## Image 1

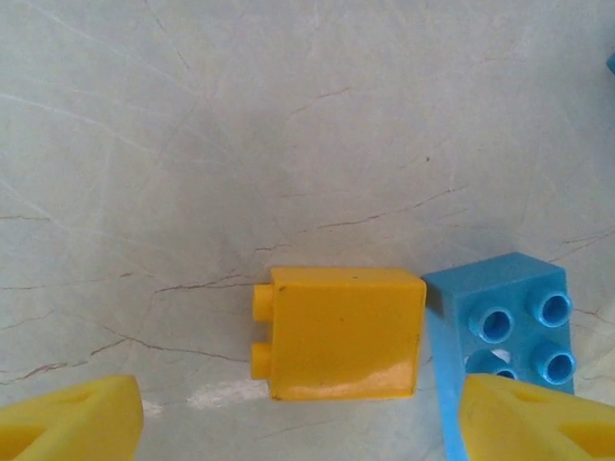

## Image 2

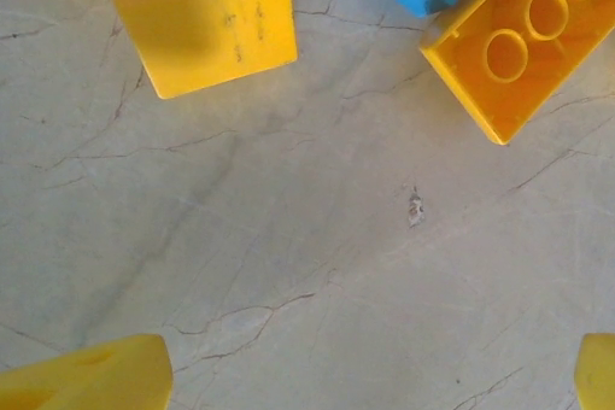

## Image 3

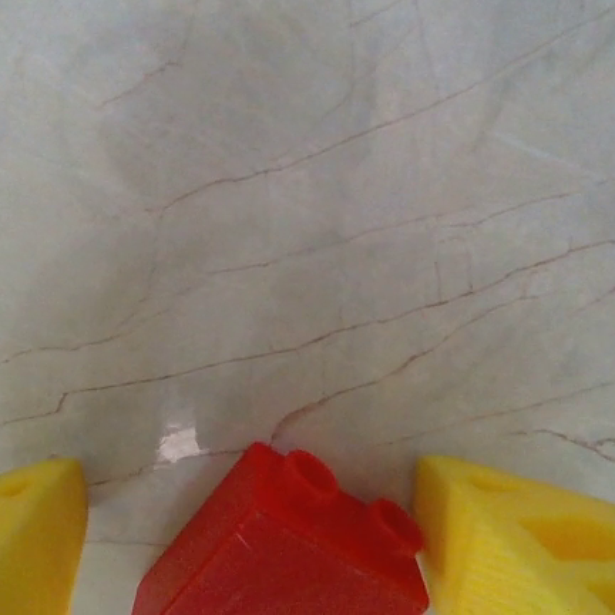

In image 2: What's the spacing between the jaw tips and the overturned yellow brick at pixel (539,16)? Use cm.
9.2

